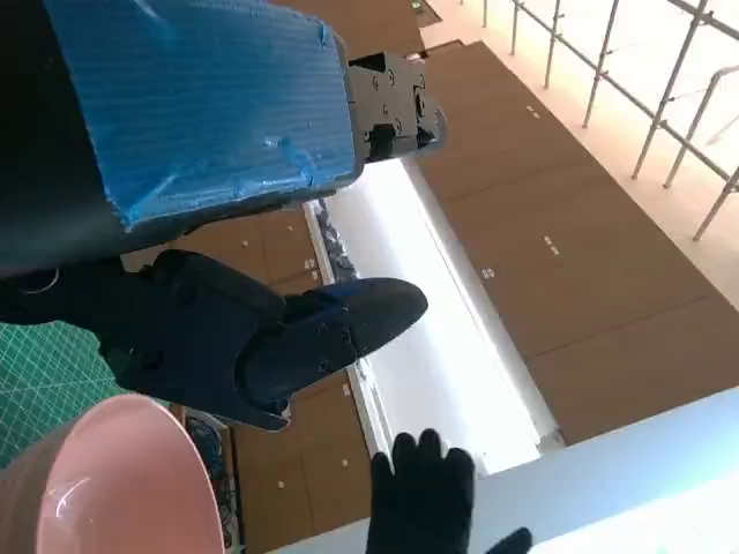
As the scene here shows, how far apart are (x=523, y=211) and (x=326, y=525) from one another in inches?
66.08

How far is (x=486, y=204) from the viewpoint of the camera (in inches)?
93.14

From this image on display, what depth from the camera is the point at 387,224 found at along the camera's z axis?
2.765 metres

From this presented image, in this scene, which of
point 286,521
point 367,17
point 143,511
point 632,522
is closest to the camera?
point 143,511

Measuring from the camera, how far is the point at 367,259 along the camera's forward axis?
8.664 feet

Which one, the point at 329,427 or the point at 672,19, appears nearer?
the point at 329,427

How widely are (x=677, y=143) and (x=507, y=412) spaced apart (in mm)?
2071

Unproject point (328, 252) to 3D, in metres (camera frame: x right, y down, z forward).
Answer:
(-0.234, -0.165, 2.699)

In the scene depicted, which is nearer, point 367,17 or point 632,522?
point 632,522

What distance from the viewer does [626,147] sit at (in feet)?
9.206

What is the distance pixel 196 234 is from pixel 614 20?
9.896 feet

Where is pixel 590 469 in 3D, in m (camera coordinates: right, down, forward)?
(0.445, 0.379, 0.898)

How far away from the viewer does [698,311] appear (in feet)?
5.772

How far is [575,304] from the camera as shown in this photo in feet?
6.245

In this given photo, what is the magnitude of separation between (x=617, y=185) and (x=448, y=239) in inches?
34.17

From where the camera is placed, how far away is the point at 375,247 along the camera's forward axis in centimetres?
268.0

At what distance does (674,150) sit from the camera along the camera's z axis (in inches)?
105.91

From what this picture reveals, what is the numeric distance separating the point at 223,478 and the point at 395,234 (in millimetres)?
1572

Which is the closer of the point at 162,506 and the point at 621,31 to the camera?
the point at 162,506

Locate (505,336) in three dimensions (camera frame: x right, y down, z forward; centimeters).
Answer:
(59.8, 24.7, 197.3)

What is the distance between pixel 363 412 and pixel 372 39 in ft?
9.655

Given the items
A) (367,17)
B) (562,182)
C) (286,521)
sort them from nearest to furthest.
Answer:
1. (286,521)
2. (562,182)
3. (367,17)

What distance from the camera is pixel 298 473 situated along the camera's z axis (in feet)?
5.808
